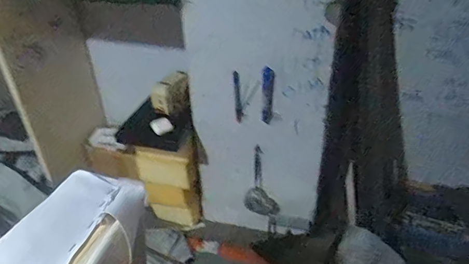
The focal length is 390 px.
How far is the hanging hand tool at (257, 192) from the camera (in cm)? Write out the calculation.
Edge pixels: (255, 145), (276, 214)
True size parallel to the image plane ≈ 18.3 cm
Size in the image = sqrt((276 - 255)^2 + (214 - 145)^2) = 72 px
Depth = focal length * true size / size in the image = 390 * 18.3 / 72 = 99.1 cm
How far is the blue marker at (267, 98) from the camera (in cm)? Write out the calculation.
Edge pixels: (268, 67), (267, 123)
True size parallel to the image plane ≈ 12.6 cm
Size in the image = sqrt((268 - 267)^2 + (123 - 67)^2) = 56 px
Depth = focal length * true size / size in the image = 390 * 12.6 / 56 = 87.8 cm
